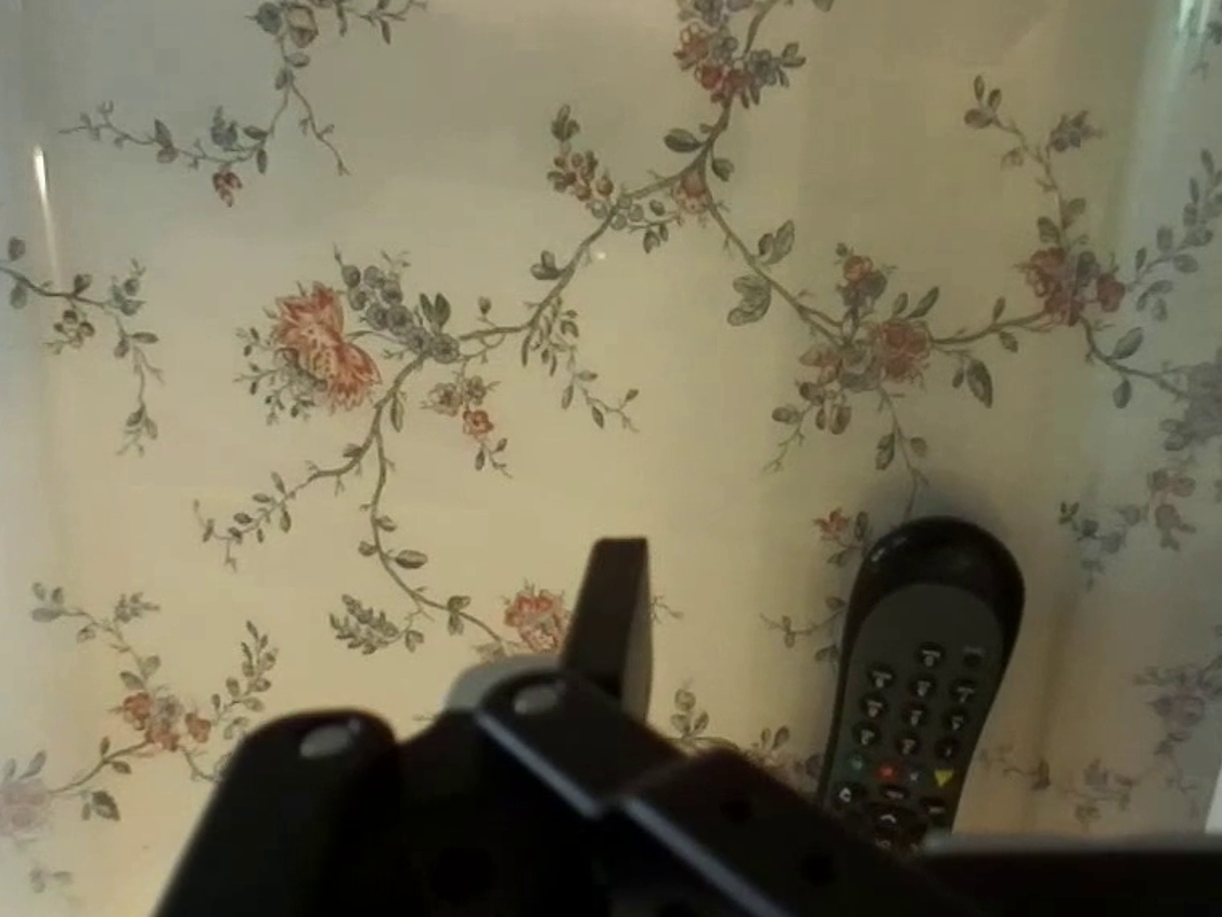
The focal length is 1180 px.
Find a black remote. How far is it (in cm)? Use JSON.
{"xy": [934, 608], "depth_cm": 34.2}
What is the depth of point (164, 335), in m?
0.36
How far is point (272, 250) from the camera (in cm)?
34.6
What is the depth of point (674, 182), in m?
0.34
